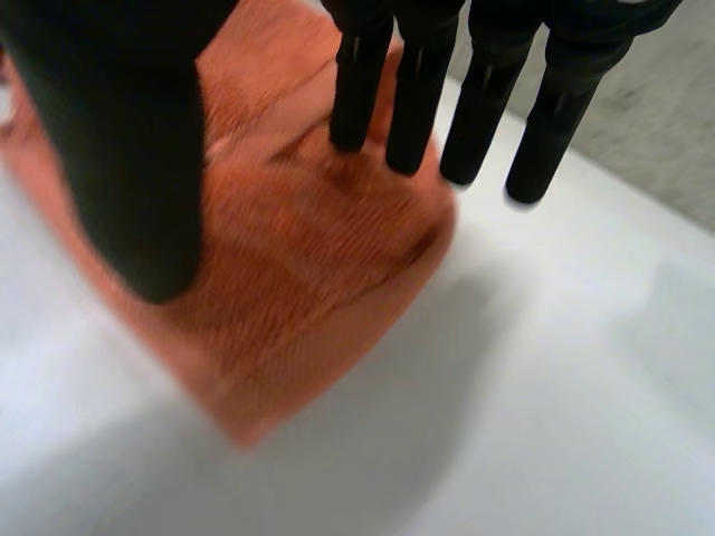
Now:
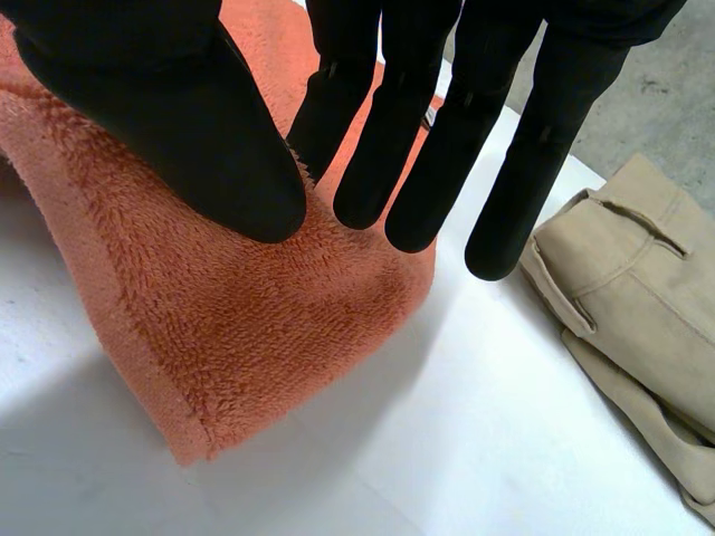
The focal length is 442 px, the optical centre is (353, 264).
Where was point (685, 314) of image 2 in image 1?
out of view
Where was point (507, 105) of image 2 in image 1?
[653, 199]
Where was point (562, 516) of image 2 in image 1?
out of view
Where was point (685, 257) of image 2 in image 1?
out of view
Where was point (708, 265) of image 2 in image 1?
out of view
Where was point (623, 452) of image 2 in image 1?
out of view
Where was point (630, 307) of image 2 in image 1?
out of view
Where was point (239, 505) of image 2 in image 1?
out of view
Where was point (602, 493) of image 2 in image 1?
out of view
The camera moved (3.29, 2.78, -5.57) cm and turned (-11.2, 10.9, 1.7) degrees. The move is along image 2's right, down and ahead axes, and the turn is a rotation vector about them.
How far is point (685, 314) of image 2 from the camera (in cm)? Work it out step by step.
Same point in image 1: out of view, so can't triangulate
Depth by eye ≈ 19.7 cm
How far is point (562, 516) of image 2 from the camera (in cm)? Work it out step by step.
Same point in image 1: out of view, so can't triangulate
Depth by eye ≈ 17.1 cm
